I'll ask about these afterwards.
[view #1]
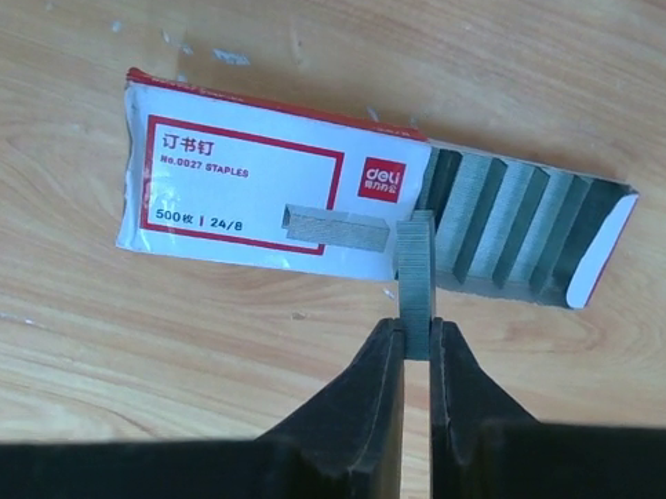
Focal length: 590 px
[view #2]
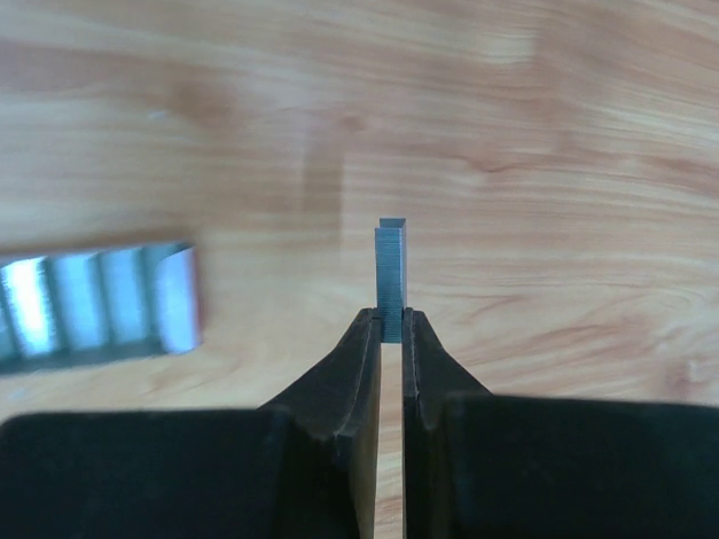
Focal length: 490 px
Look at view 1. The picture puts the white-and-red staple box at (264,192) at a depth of 0.144m.
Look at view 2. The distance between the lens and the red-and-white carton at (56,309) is 0.161m.
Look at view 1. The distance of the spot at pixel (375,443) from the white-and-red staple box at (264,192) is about 0.082m.
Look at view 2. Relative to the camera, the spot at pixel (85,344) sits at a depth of 0.170m.
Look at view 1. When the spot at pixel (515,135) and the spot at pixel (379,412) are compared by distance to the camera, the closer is the spot at pixel (379,412).
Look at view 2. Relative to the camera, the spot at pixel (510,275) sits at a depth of 0.226m.
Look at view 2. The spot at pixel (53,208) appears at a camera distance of 0.153m.
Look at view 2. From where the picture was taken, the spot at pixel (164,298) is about 0.165m away.
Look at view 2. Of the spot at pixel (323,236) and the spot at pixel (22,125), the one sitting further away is the spot at pixel (323,236).
